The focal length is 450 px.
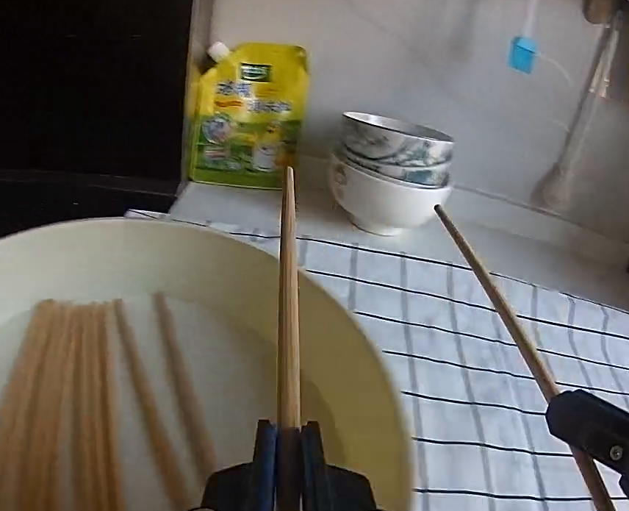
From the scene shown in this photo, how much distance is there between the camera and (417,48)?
19.08 inches

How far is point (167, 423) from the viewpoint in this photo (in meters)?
0.22

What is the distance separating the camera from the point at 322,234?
0.47 meters

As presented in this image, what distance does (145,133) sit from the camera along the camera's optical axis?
463 millimetres

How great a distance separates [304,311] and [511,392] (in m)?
0.19

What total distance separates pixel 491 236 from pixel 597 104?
240 millimetres

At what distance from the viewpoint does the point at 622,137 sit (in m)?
0.51

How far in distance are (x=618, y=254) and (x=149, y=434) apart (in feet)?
2.26

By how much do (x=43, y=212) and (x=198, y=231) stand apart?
26.5 cm

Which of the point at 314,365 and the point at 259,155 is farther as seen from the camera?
the point at 259,155

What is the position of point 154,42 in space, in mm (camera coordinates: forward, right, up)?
(408, -159, 226)

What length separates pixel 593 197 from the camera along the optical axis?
55.6cm

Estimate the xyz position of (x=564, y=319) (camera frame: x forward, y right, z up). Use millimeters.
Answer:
(410, 259, -57)

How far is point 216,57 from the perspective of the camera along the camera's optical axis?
483 millimetres

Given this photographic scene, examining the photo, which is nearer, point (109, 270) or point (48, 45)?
point (109, 270)

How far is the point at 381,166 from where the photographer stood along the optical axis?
0.43 metres

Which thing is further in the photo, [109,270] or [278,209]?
[278,209]

